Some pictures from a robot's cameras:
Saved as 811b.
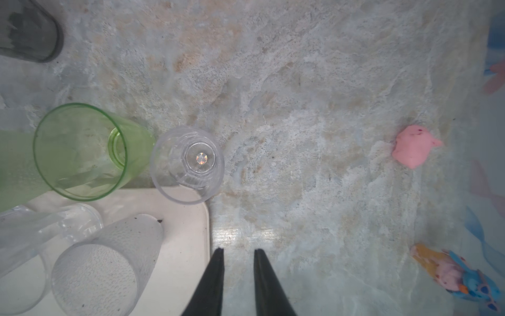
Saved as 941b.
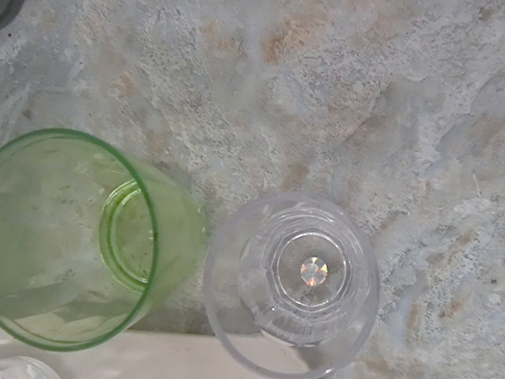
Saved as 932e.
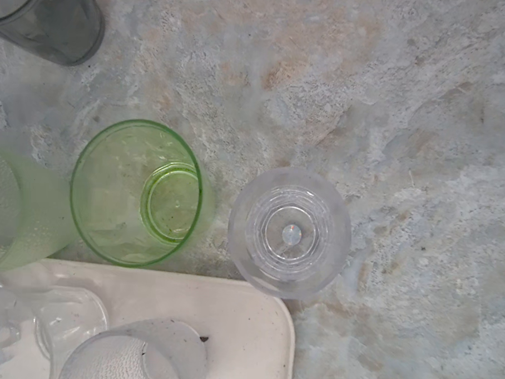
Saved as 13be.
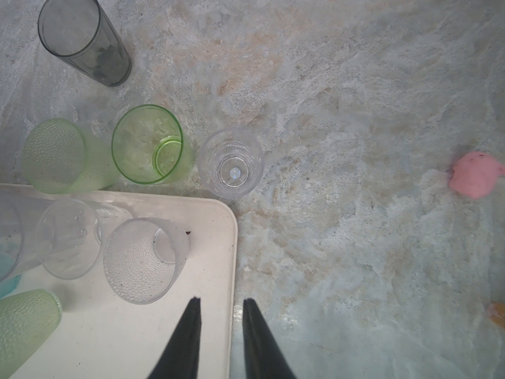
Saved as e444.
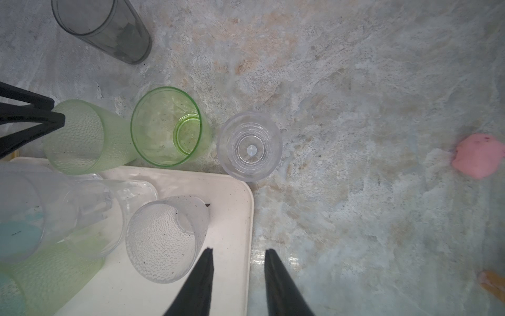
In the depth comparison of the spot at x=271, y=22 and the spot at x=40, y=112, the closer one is the spot at x=40, y=112.
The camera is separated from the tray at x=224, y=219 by 24 centimeters.
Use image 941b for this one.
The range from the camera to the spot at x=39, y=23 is 28 centimeters.
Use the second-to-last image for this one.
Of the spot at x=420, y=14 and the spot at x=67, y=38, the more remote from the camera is the spot at x=420, y=14.
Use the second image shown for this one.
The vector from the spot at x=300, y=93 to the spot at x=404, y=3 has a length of 7 centimeters.
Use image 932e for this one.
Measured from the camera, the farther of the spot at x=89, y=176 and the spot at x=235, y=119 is the spot at x=235, y=119.
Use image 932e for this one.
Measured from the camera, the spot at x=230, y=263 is 27 centimeters away.
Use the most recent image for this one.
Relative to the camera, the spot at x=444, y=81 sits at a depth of 22 centimeters.
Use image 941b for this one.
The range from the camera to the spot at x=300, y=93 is 24 centimeters.
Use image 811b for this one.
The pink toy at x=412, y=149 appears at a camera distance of 21 centimeters.
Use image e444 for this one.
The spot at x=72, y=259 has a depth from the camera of 21 centimeters.
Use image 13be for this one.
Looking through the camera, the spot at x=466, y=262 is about 27 centimeters away.
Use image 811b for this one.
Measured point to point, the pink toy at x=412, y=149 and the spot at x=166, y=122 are 29 centimeters apart.
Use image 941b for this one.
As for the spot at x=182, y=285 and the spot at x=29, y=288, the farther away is the spot at x=182, y=285.
